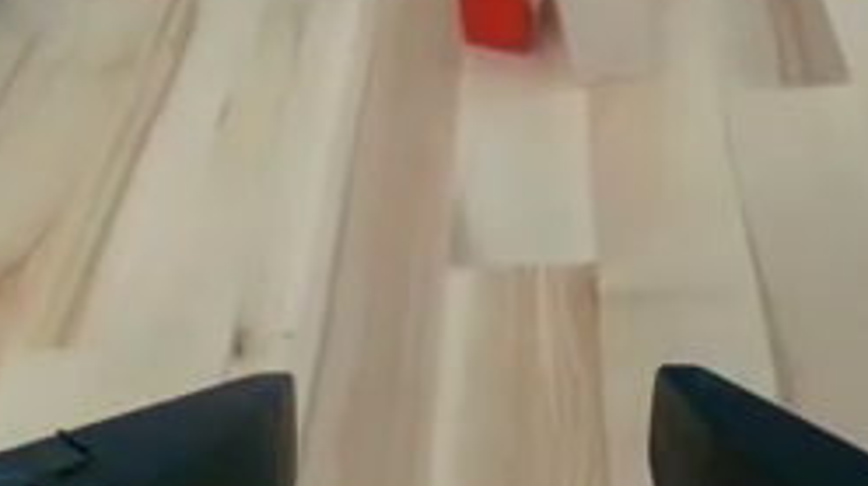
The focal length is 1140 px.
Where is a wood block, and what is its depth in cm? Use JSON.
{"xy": [607, 5], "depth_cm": 43.1}
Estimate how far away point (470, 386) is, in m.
0.308
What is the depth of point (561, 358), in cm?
31.0
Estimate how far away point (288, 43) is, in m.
0.449
